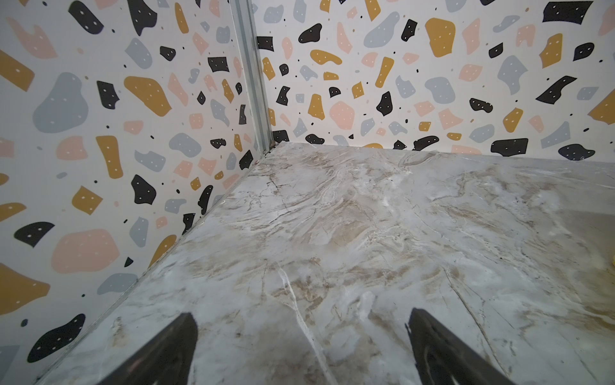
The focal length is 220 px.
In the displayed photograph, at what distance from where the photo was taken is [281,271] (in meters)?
0.25

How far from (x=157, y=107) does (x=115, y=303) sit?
0.862 ft

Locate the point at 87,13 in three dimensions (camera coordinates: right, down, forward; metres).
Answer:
(-0.237, -0.196, 0.237)

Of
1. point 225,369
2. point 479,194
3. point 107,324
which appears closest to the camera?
point 225,369

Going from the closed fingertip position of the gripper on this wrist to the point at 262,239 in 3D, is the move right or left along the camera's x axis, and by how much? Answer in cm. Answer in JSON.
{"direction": "left", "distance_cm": 5.5}

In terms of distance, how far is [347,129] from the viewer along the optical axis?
1.668ft

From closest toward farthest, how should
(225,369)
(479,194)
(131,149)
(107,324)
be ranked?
(225,369)
(107,324)
(131,149)
(479,194)

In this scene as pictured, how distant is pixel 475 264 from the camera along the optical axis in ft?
0.77

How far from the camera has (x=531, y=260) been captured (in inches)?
9.19

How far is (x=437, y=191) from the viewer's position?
34.0 centimetres

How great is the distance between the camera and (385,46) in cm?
40.3

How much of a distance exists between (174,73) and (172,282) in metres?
0.29

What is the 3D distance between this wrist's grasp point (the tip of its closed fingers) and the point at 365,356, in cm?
12.0

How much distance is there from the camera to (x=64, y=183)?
0.23 meters

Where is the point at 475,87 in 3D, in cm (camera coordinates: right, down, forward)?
(31.6, -19.9, 39.5)

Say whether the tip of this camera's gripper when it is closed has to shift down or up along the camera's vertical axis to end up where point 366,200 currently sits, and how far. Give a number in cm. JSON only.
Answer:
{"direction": "up", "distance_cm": 5.5}

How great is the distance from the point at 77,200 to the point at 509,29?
0.65 meters

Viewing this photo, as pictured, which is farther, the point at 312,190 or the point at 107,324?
the point at 312,190

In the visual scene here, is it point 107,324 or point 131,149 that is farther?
point 131,149

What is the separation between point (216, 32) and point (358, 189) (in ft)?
1.23

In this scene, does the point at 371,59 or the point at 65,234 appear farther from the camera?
the point at 371,59

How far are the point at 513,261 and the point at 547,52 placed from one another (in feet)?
1.13

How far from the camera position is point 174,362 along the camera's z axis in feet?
0.26

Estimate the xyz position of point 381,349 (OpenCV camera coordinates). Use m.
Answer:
(0.066, 0.115, 0.181)

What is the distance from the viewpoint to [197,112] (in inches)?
15.08

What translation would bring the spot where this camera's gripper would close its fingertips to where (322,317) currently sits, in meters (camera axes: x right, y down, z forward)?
(0.019, 0.051, 0.112)

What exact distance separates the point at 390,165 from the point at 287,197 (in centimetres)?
20.9
